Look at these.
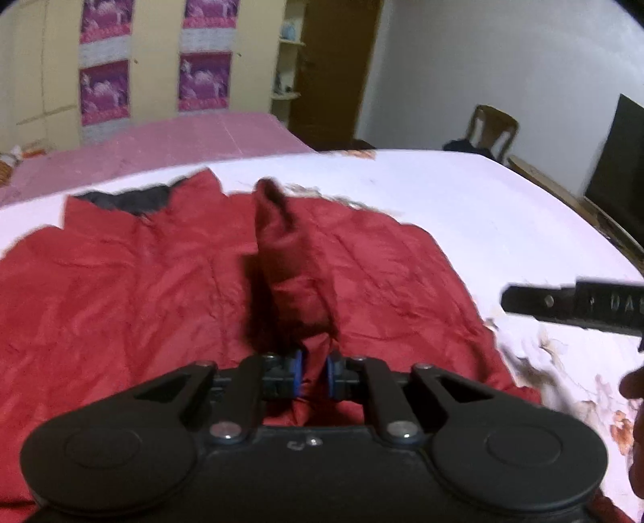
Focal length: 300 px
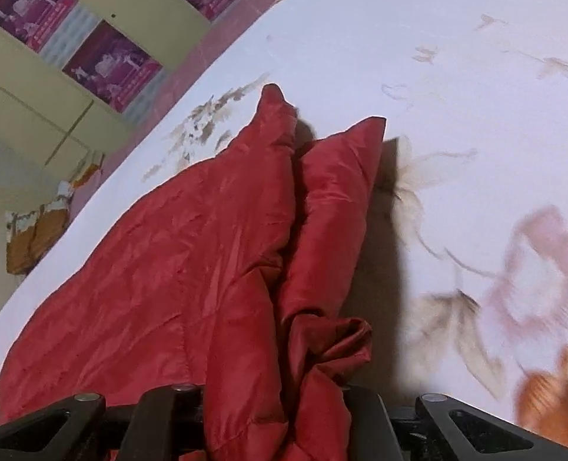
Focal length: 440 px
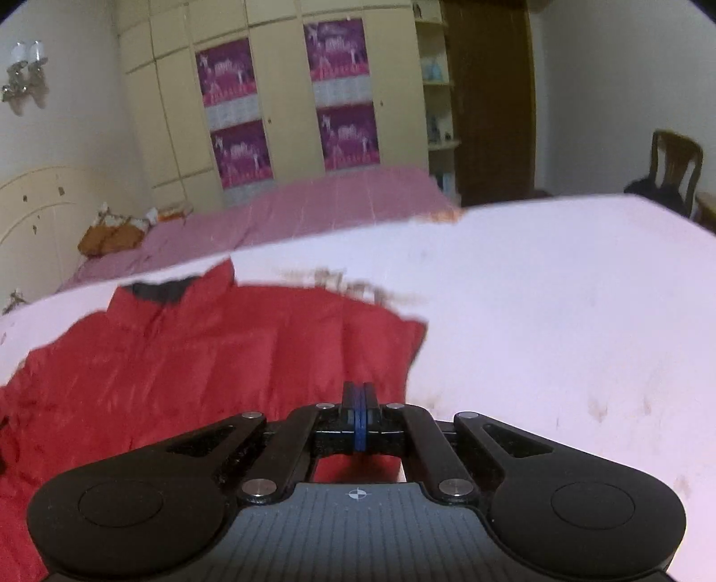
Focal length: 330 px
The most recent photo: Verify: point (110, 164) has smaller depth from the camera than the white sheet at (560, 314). No.
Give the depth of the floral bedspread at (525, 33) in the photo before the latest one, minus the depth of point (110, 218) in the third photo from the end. -8.4cm.
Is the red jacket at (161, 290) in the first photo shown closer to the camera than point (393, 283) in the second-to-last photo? No.
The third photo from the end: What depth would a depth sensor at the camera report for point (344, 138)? 296.8cm.
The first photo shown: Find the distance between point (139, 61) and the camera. 135.2cm.
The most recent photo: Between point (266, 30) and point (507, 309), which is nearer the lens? Point (507, 309).
